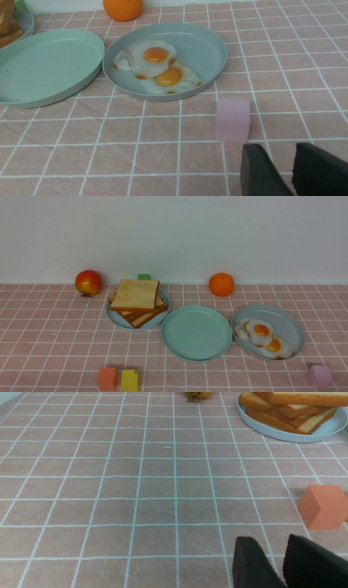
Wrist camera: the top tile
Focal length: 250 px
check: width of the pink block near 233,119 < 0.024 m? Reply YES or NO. NO
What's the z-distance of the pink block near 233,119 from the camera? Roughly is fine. Roughly 10 in
